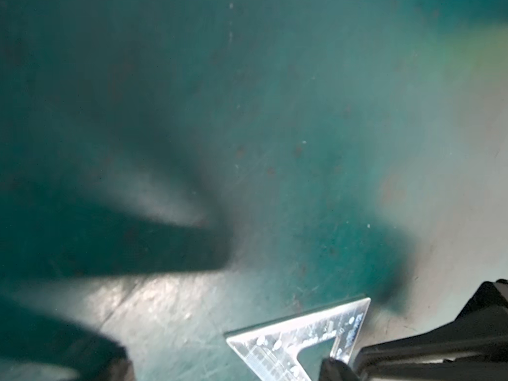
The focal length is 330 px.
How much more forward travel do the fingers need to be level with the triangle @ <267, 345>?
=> About 29 mm.
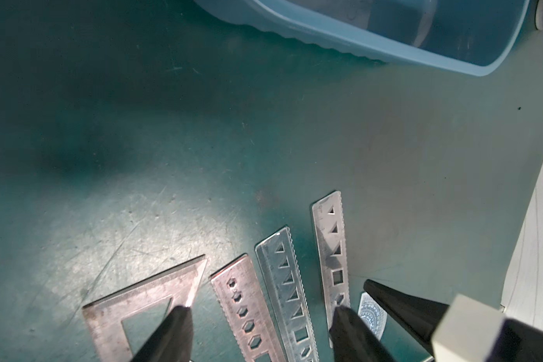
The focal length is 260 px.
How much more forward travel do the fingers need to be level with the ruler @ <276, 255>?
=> About 91 mm.
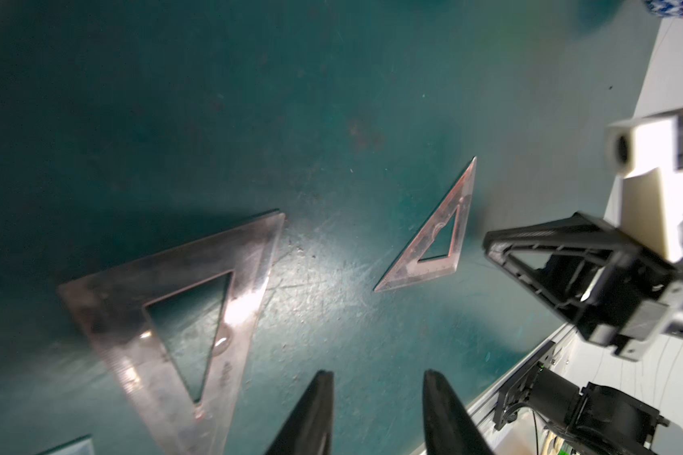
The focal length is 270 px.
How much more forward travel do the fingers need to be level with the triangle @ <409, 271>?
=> About 93 mm.
